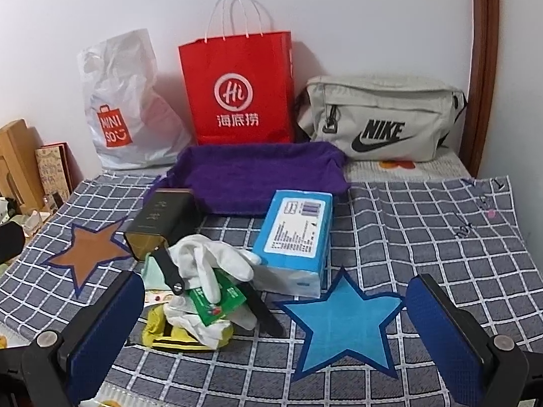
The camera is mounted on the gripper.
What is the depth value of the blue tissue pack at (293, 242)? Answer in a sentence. The blue tissue pack at (293, 242) has a depth from the camera of 0.386 meters.
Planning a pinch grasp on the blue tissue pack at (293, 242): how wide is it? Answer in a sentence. The span of the blue tissue pack at (293, 242) from edge to edge is 0.095 meters.
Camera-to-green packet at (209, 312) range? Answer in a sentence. The distance between the lens and the green packet at (209, 312) is 0.314 meters.
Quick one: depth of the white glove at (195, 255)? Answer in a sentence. The distance from the camera to the white glove at (195, 255) is 0.340 meters.
